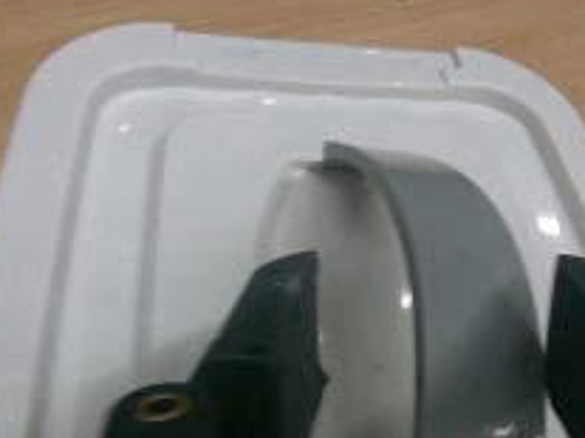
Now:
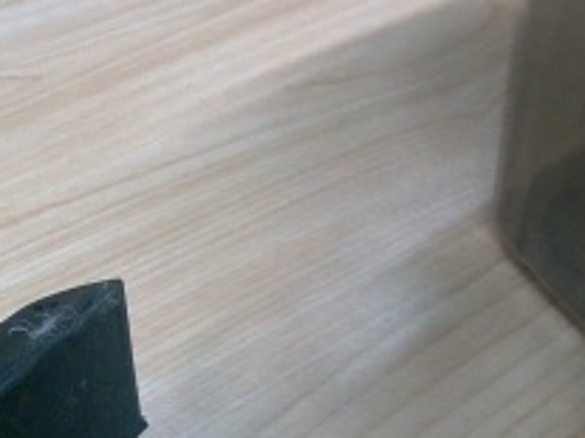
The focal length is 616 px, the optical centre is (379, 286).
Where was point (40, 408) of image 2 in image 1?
on the gripper
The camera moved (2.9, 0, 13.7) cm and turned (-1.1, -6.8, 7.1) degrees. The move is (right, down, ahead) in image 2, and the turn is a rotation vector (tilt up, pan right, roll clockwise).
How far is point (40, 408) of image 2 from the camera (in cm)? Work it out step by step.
Match in image 1: it moves with the camera, so can't triangulate
Estimated depth ≈ 6.7 cm
